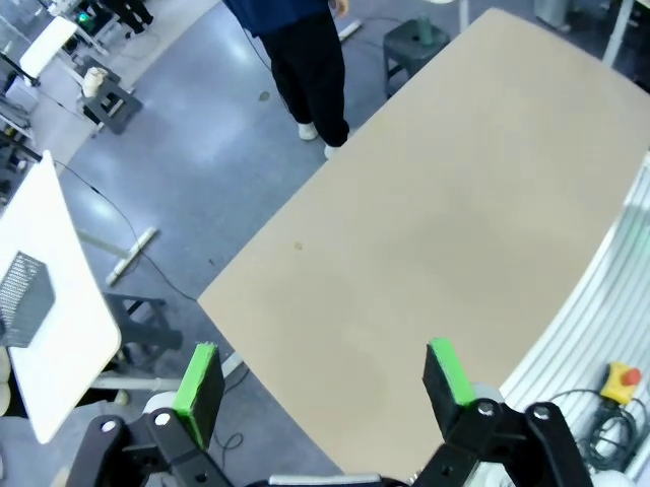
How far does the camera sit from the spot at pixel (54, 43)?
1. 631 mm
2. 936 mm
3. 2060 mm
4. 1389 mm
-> 3. 2060 mm
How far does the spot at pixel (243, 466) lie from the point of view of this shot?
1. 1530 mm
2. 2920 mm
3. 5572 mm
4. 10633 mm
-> 1. 1530 mm
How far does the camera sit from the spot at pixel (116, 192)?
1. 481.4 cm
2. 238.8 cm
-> 2. 238.8 cm
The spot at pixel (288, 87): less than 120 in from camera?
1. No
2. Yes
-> 2. Yes
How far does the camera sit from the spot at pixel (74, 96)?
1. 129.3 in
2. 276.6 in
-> 1. 129.3 in
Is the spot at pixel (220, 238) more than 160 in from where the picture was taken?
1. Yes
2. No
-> 2. No
